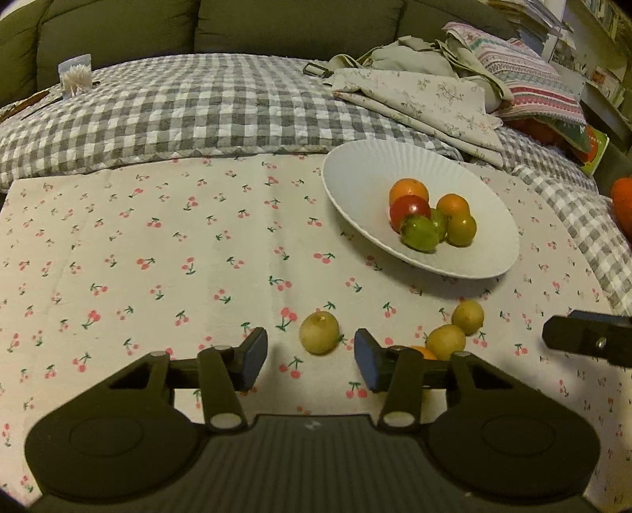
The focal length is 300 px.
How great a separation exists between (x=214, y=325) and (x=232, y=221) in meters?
0.105

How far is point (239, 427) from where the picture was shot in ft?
0.193

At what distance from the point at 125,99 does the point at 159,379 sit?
0.411 metres

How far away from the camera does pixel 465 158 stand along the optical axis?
0.407m

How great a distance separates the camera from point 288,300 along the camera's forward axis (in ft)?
0.701

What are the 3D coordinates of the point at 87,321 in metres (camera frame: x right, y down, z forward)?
(-0.173, 0.043, 0.175)

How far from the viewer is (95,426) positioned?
4.7 cm

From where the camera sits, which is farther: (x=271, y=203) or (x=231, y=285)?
(x=271, y=203)

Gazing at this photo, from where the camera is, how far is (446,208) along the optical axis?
0.887ft

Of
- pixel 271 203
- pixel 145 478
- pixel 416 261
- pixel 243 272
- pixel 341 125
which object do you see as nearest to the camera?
pixel 145 478

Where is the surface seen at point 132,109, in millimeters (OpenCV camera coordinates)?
(-237, -206, 295)

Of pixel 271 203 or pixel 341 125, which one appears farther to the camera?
pixel 341 125

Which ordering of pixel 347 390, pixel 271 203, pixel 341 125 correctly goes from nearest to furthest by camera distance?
pixel 347 390 → pixel 271 203 → pixel 341 125

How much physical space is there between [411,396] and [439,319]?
0.168m

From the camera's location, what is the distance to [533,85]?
1.405ft

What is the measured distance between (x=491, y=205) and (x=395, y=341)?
212 millimetres

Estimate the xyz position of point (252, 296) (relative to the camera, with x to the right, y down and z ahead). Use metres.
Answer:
(-0.043, 0.023, 0.211)

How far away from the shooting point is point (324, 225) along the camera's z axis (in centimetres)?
27.5

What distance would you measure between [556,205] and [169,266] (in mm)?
516

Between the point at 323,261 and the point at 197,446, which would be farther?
the point at 323,261

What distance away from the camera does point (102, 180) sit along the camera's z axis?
0.281 m

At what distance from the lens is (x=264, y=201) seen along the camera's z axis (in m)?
0.279

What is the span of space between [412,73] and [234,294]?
55.4cm
